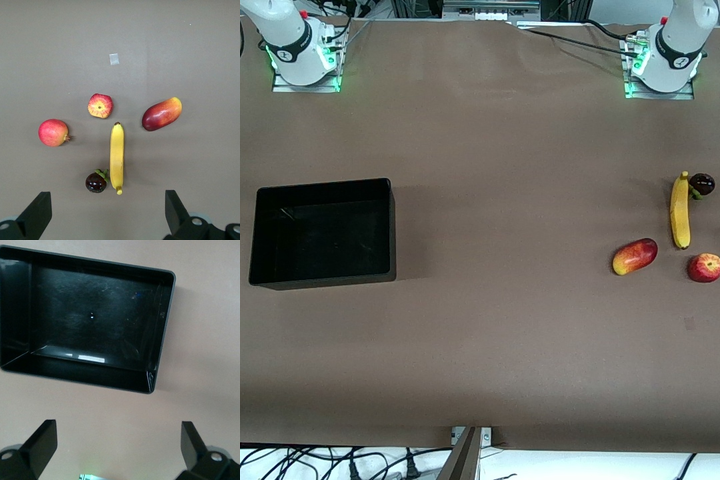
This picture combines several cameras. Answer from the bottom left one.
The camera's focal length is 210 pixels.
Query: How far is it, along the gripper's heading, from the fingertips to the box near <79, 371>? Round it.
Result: 12 inches
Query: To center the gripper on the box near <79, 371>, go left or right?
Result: left
